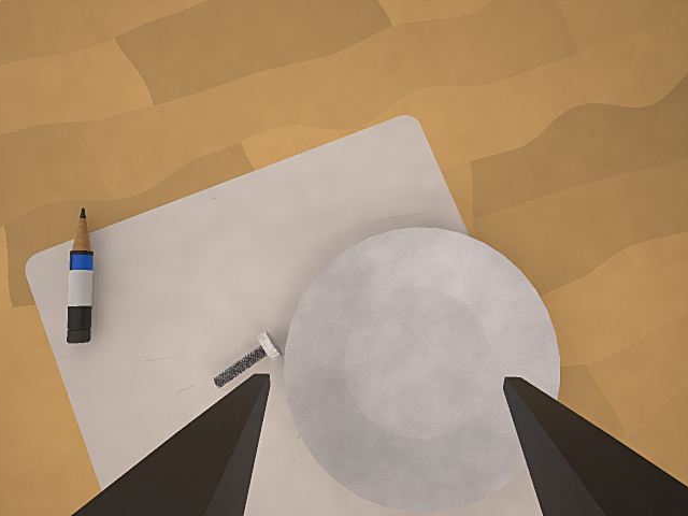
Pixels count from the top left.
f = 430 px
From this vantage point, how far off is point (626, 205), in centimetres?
30.3 cm.

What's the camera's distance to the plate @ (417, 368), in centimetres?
28.2 cm.

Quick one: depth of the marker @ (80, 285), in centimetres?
27.2 cm.

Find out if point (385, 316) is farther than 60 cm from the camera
No.

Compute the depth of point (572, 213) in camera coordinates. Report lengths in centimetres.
30.1 cm.

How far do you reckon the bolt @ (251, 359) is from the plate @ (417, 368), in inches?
4.3 in.

